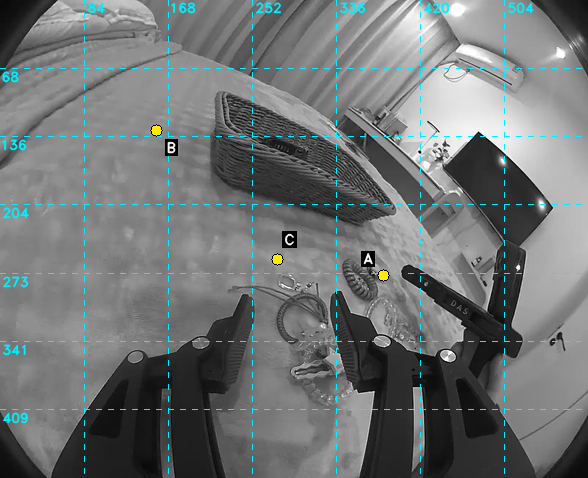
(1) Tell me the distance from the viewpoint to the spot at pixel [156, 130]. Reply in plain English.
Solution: Seen from the camera, the spot at pixel [156, 130] lies at a depth of 214mm.
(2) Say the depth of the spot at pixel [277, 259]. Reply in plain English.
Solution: From the lens, the spot at pixel [277, 259] is about 195mm away.
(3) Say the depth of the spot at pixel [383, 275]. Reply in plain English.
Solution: The camera sees the spot at pixel [383, 275] at a depth of 299mm.
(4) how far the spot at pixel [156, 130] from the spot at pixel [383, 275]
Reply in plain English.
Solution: The distance of the spot at pixel [156, 130] from the spot at pixel [383, 275] is about 356mm.
